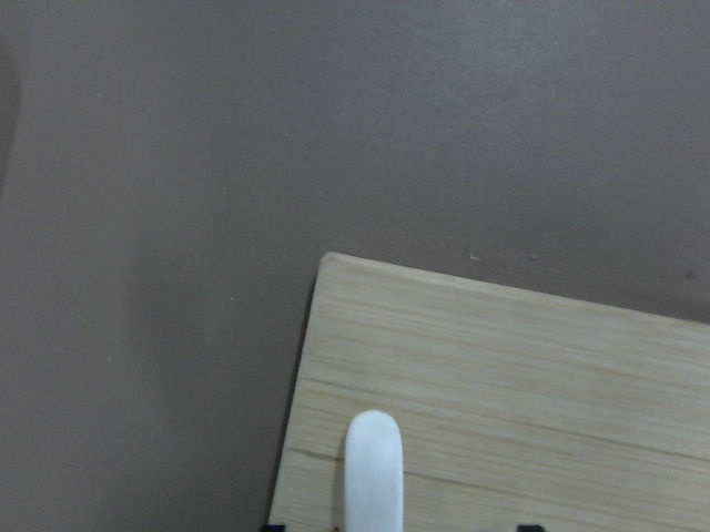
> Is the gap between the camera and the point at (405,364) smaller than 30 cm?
yes
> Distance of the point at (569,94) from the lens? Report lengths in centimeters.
approx. 18.0 cm
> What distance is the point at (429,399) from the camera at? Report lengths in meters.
approx. 0.163 m
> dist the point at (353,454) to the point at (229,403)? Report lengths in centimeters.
approx. 5.2 cm
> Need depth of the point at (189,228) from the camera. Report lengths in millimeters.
approx. 182 mm
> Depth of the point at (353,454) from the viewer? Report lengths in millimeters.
approx. 155 mm
